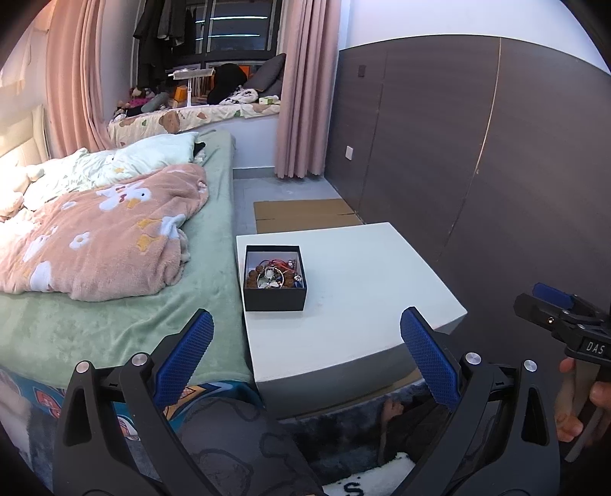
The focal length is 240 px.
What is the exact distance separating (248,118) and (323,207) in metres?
0.963

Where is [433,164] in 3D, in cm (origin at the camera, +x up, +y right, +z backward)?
(35.1, 55.9, -87.8)

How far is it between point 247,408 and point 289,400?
0.690 feet

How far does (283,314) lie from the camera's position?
0.403 meters

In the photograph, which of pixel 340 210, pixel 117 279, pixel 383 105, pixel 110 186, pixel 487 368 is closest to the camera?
pixel 487 368

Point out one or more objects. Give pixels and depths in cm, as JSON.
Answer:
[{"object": "white low table", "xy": [354, 290], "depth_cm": 46.5}, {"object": "small black box", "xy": [273, 299], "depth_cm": 38.5}, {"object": "pink flowered blanket", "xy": [104, 236], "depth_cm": 38.9}, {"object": "bed", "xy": [114, 313], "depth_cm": 33.4}, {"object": "dark wood wall", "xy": [496, 171], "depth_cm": 57.6}]

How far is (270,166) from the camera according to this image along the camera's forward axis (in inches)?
78.25

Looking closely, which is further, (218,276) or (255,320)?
(218,276)

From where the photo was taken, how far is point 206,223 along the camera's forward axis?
2.020ft

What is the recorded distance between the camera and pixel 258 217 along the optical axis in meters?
1.496

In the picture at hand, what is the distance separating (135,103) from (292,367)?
2725 mm

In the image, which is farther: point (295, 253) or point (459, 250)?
point (459, 250)

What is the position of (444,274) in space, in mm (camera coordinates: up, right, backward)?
(-128, 595, -878)

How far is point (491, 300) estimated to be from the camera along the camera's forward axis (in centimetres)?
63.5

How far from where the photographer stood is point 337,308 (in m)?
0.427

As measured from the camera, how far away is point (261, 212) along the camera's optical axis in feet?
5.076

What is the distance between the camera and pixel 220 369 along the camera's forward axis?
303mm

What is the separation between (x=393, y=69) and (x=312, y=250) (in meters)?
1.163
